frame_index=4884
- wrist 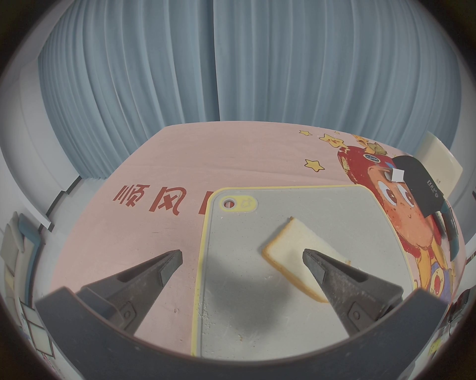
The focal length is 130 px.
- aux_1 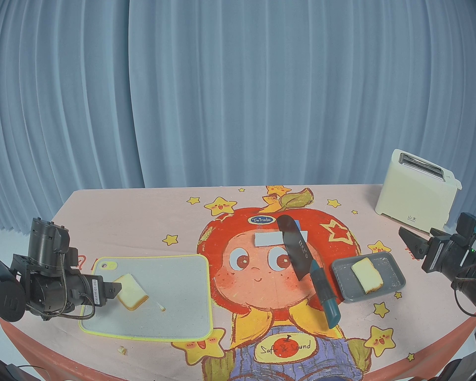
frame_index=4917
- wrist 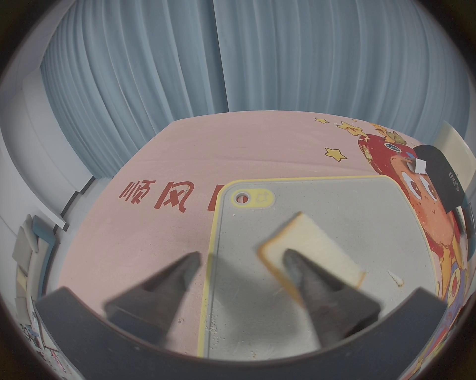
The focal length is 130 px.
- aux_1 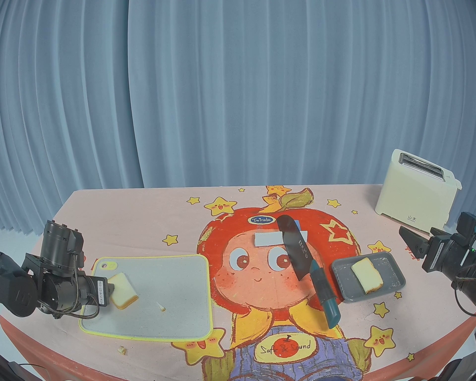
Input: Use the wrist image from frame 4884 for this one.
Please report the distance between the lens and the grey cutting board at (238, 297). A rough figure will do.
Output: 0.09m
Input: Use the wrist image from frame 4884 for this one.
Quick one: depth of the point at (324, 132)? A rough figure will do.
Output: 0.34m
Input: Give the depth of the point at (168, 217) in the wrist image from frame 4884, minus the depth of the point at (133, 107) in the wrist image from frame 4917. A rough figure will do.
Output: -0.65m
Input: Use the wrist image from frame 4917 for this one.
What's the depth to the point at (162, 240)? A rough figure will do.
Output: 0.11m
